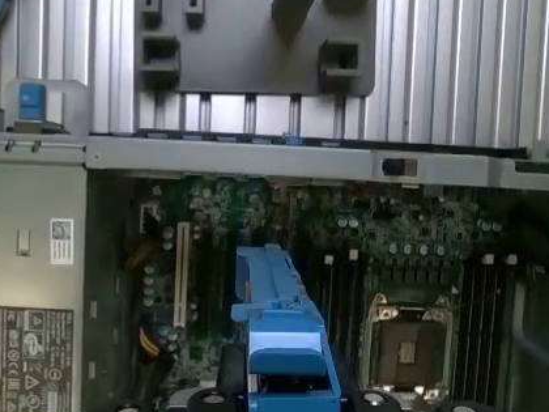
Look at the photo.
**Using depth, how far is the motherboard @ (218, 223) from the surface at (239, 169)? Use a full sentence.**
The distance from the motherboard @ (218, 223) to the surface at (239, 169) is 16.0 cm.

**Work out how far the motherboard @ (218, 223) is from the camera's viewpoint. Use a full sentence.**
The range from the camera to the motherboard @ (218, 223) is 43.3 cm.

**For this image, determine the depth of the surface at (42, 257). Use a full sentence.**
Looking through the camera, the surface at (42, 257) is about 27.8 cm away.

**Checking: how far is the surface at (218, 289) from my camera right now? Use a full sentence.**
The surface at (218, 289) sits 43.7 cm from the camera.

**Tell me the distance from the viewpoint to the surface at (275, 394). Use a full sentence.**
Along the camera's viewing axis, the surface at (275, 394) is 11.9 cm out.

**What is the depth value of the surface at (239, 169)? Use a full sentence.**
The depth of the surface at (239, 169) is 28.0 cm.

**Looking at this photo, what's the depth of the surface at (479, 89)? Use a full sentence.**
From the viewpoint of this photo, the surface at (479, 89) is 46.3 cm away.

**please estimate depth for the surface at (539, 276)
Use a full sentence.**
In camera coordinates, the surface at (539, 276) has a depth of 43.4 cm.

